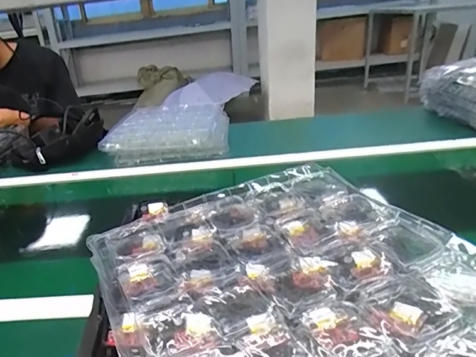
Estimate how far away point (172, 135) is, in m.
1.03
